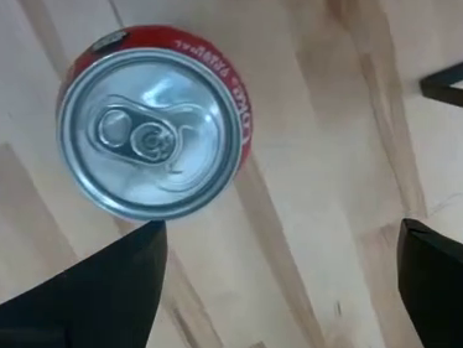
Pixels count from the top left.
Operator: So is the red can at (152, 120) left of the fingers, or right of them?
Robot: left
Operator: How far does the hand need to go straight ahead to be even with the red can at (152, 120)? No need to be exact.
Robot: 0.02 m
